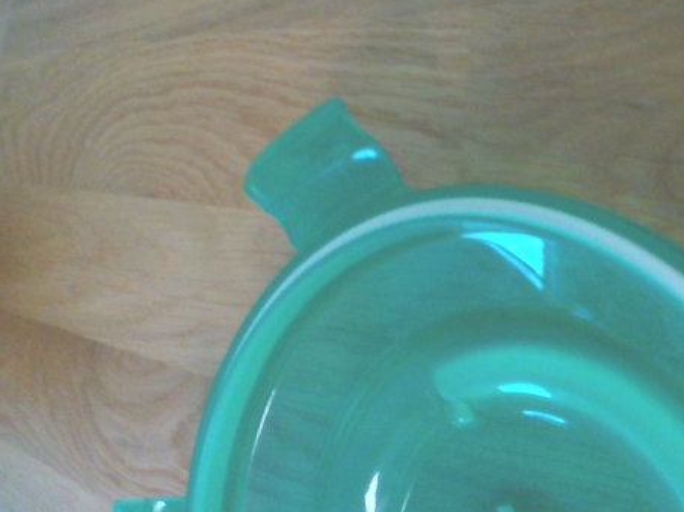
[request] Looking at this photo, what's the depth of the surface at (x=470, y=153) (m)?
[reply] Approximately 0.202 m
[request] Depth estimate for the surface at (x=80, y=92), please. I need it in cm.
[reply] Approximately 33.7 cm
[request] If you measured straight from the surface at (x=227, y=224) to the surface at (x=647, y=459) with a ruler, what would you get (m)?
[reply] Approximately 0.144 m
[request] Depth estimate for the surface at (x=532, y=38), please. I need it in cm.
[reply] Approximately 19.1 cm
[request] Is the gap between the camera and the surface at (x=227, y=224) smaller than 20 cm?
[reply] No
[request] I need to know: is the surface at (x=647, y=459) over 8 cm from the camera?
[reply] Yes
